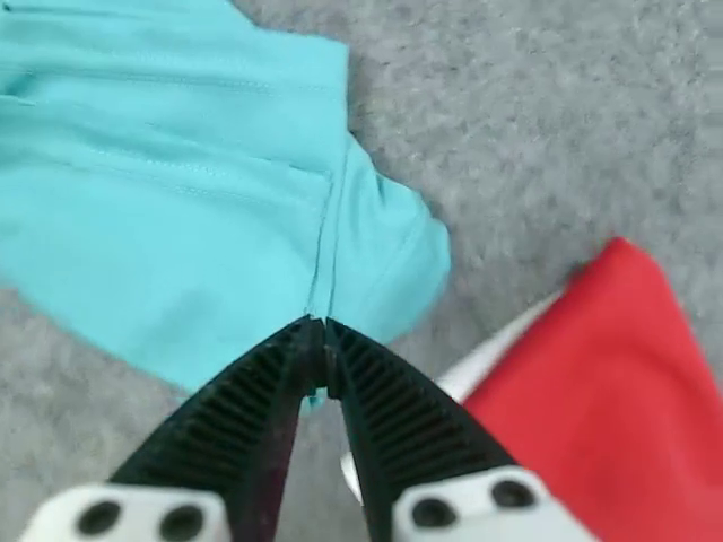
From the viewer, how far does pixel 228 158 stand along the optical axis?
0.544 ft

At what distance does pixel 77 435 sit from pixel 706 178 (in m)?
0.282

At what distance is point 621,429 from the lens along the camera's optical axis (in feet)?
0.641

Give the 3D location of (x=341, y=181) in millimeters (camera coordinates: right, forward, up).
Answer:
(-5, 168, 27)

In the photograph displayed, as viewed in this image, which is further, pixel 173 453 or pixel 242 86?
pixel 242 86

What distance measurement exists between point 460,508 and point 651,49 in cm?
19.9

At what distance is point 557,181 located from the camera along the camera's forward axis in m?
0.209

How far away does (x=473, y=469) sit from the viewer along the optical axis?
0.271ft

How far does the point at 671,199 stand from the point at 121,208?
0.714 feet

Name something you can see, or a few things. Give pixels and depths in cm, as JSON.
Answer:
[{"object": "folded red shirt", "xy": [610, 407], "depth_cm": 19.3}]

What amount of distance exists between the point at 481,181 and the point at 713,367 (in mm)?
159

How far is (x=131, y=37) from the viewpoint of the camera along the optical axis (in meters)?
0.158

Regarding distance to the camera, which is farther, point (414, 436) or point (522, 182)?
point (522, 182)

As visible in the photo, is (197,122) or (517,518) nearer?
(517,518)

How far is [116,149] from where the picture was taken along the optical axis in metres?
0.163

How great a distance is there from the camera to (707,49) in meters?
0.203

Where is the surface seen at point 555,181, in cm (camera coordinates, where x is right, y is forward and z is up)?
(8.1, 20.9, 3.3)

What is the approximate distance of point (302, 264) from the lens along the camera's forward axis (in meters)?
0.169
